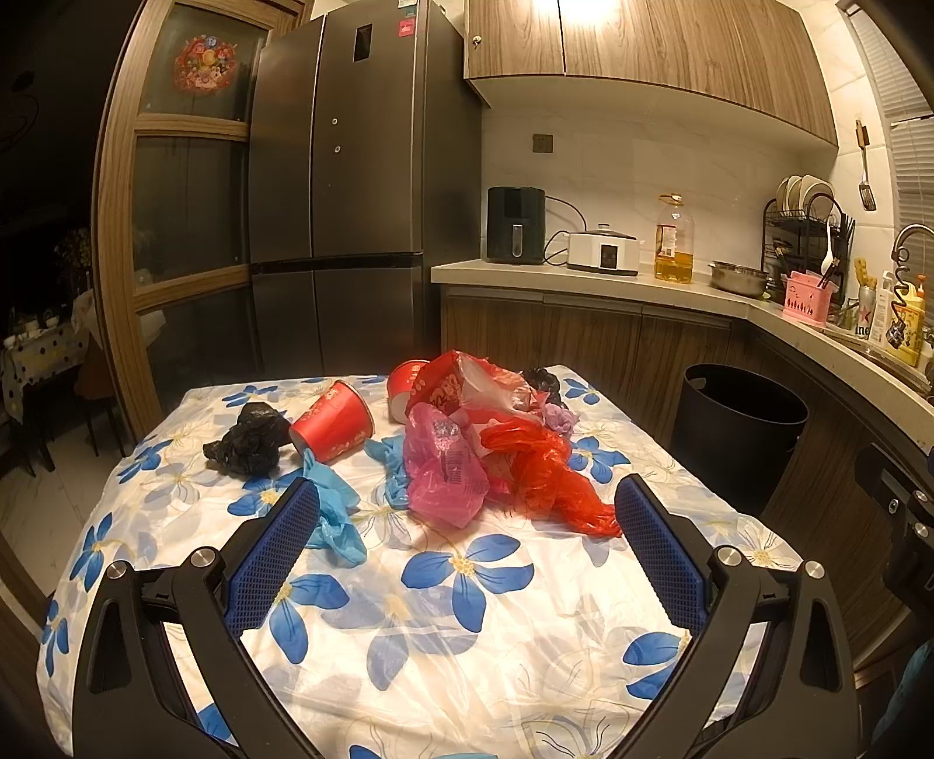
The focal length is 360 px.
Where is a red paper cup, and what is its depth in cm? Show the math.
Location: (338, 422)
Edge pixels: (311, 405), (353, 447)
Size in the image = √((353 − 311)² + (447 − 405)²) = 59 px
Real size ≈ 6.6 cm
Distance from the camera = focal length × real size / size in the image = 360 × 6.6 / 59 = 40.3 cm
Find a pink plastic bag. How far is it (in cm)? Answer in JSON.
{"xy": [449, 486], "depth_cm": 26.7}
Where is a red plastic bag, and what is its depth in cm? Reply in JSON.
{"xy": [546, 483], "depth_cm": 30.5}
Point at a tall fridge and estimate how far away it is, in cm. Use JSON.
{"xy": [365, 127], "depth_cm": 83.1}
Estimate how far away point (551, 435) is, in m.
0.336
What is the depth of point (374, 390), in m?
0.572
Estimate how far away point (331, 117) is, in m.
0.840
